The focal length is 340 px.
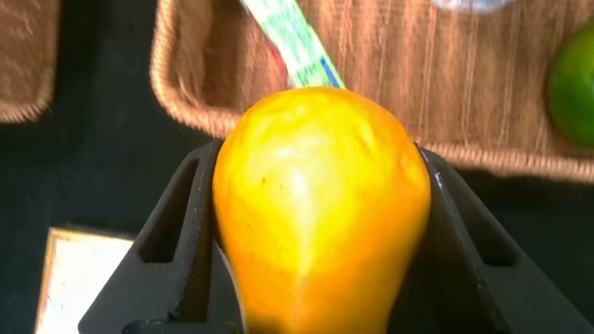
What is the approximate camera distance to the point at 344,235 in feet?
0.277

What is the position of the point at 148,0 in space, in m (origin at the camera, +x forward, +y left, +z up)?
(0.227, 0.100, 0.111)

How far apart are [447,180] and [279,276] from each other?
0.062 meters

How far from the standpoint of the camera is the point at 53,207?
225 mm

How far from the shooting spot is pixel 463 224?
9.6 centimetres

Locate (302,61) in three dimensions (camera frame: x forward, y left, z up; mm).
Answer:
(205, -3, 62)

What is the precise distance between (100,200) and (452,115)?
0.244m

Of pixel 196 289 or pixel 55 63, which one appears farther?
pixel 55 63

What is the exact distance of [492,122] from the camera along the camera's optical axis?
23.4 cm

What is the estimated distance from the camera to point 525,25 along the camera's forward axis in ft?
0.770

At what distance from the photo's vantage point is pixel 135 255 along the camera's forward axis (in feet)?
0.280

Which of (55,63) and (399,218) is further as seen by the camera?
(55,63)

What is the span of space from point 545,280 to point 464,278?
1.8cm

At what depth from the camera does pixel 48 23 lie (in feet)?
0.703

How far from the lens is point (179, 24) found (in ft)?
0.551

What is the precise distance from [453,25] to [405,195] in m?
0.186

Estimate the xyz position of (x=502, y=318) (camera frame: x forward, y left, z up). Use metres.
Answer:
(0.074, -0.045, -0.033)

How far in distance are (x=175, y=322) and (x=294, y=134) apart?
0.053m

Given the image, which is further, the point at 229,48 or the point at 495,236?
the point at 229,48

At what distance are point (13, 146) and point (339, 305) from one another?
0.249 metres

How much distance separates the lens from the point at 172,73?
16.5 centimetres
